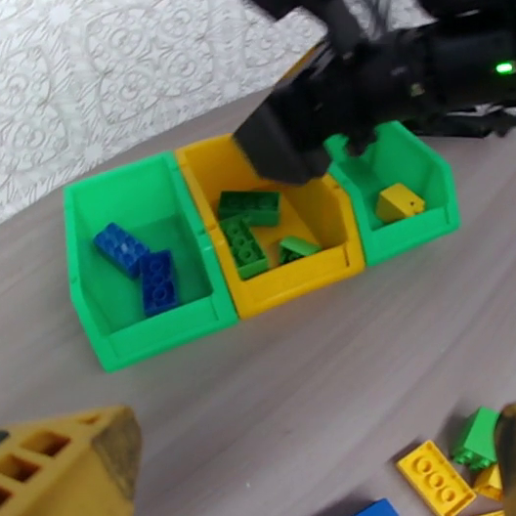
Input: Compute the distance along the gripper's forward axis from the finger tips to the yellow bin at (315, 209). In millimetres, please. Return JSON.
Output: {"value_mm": 310}
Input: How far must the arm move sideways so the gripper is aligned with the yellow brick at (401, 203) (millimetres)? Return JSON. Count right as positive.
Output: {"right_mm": 95}
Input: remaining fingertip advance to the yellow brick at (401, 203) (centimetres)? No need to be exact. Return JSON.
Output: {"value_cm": 33}
